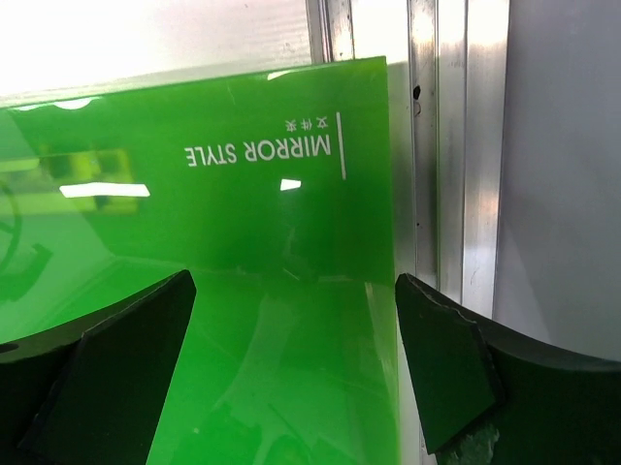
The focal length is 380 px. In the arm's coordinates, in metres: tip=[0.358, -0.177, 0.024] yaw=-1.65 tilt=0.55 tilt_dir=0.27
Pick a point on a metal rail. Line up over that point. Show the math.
Metal rail: at (456, 145)
Spot straight below the gripper: (296, 277)
Error right in the picture: about 0.056 m
Error up in the picture: about 0.052 m
Picture right, in the arm's axes = (cos(yaw), sin(yaw)) = (cos(-1.65), sin(-1.65)) = (-0.079, -0.997)
Picture up, in the arm's axes = (-sin(yaw), cos(yaw)) = (0.997, -0.079)
Move = error right * picture right + error up * picture up = 0.056 * (-0.079, -0.997) + 0.052 * (0.997, -0.079) = (0.047, -0.060) m
New position = tip + move = (0.358, -0.177) + (0.047, -0.060) = (0.405, -0.237) m
Length of the move = sqrt(0.047^2 + (-0.060)^2) = 0.076 m
Lined up before moving (within 0.02 m)? 0.076 >= 0.02, so no
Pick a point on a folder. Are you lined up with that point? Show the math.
Folder: at (244, 194)
Spot straight below the gripper: (296, 277)
Error right in the picture: about -0.018 m
Error up in the picture: about 0.034 m
Picture right, in the arm's axes = (cos(yaw), sin(yaw)) = (cos(-1.65), sin(-1.65)) = (-0.079, -0.997)
Picture up, in the arm's axes = (-sin(yaw), cos(yaw)) = (0.997, -0.079)
Move = error right * picture right + error up * picture up = -0.018 * (-0.079, -0.997) + 0.034 * (0.997, -0.079) = (0.035, 0.015) m
New position = tip + move = (0.358, -0.177) + (0.035, 0.015) = (0.393, -0.162) m
Length of the move = sqrt(0.035^2 + 0.015^2) = 0.038 m
Lined up (within 0.02 m)? 0.038 >= 0.02, so no
